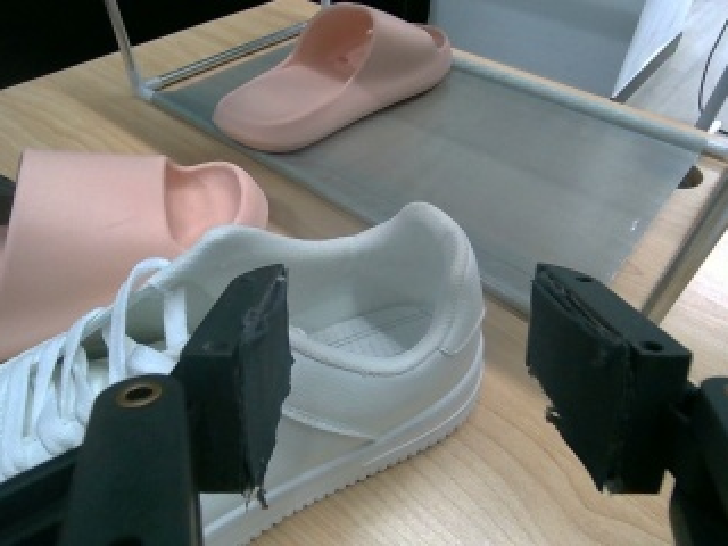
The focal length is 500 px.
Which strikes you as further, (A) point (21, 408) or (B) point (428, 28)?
(B) point (428, 28)

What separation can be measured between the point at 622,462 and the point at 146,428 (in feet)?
0.219

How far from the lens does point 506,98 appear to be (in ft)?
1.540

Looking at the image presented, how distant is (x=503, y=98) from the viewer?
0.469 meters

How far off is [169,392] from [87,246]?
0.223 meters

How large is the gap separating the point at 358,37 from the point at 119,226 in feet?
0.949

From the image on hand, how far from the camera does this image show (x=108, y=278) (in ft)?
0.866

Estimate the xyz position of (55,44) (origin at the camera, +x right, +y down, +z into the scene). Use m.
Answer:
(-0.644, -0.478, 1.029)

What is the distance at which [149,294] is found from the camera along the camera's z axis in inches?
7.35

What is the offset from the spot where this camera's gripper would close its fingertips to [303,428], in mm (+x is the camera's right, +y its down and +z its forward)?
(-31, 49, 62)

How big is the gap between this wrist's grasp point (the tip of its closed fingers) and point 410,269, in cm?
12.0

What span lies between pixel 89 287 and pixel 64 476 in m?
0.226

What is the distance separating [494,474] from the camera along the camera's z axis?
0.749 feet

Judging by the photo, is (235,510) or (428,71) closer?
(235,510)

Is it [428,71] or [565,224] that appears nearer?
[565,224]

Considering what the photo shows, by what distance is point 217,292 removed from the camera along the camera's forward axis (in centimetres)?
20.5

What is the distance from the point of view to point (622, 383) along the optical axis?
0.070 meters

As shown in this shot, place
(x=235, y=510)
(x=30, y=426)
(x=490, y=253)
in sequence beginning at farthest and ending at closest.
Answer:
(x=490, y=253) > (x=235, y=510) > (x=30, y=426)

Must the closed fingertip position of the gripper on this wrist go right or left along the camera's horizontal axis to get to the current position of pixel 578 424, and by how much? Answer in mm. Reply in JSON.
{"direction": "right", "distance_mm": 26}

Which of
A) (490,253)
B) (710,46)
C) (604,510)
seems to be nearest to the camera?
(604,510)

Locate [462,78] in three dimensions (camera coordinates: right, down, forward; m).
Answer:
(0.101, -0.198, 0.500)

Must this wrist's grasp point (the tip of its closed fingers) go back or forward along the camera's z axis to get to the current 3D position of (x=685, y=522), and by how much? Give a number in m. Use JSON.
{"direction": "back", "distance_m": 0.048}

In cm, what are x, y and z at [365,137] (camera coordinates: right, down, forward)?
(0.1, -11.6, 42.5)

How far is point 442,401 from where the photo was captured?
0.698 feet

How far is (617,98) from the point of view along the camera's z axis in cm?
168.9

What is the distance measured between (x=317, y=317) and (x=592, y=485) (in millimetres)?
151

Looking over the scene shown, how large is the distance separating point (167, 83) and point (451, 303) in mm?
432
